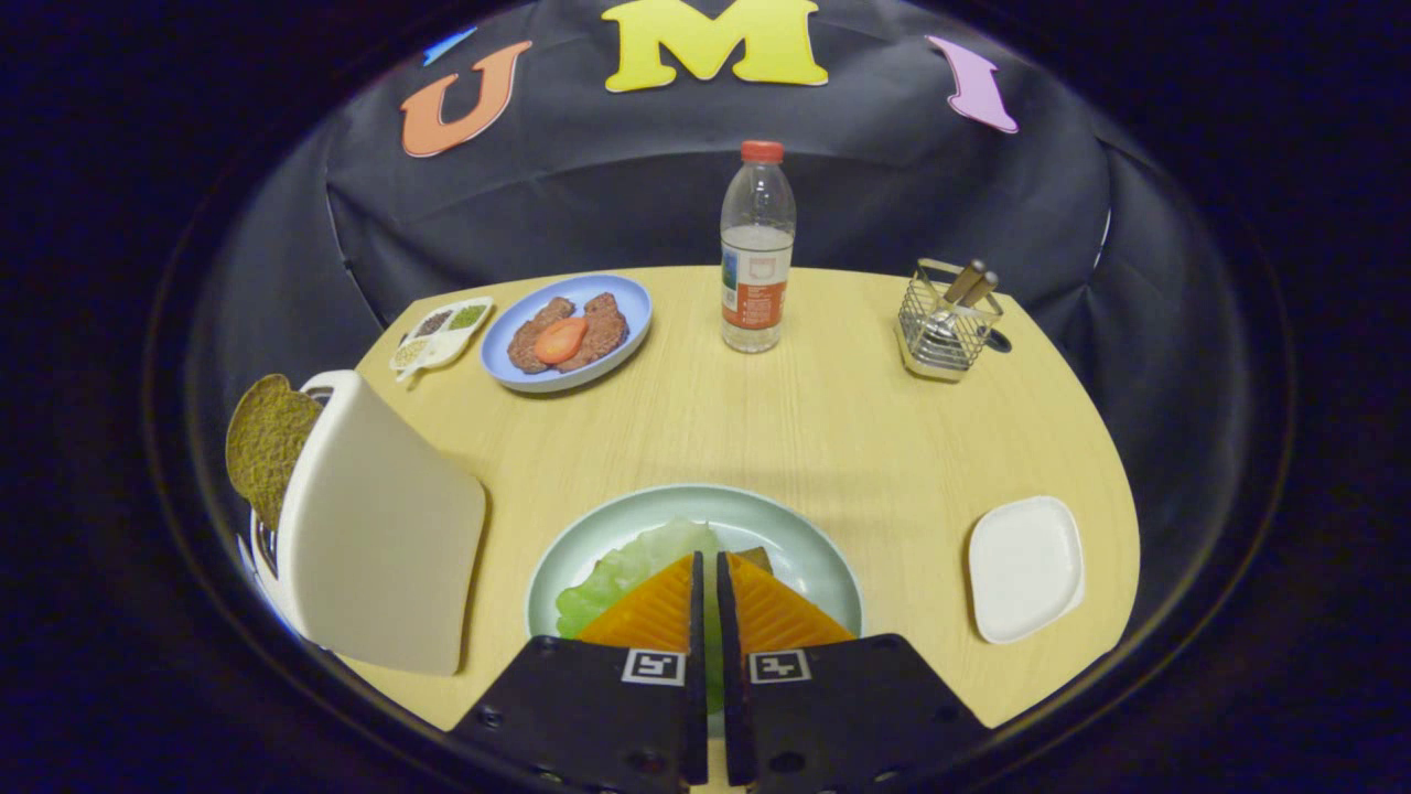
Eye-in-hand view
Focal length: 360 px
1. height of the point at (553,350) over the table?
2.6 cm
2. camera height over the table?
24.6 cm
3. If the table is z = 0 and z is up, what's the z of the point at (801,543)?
1.9 cm
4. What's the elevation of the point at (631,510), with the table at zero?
1.6 cm
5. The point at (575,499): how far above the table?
0.0 cm
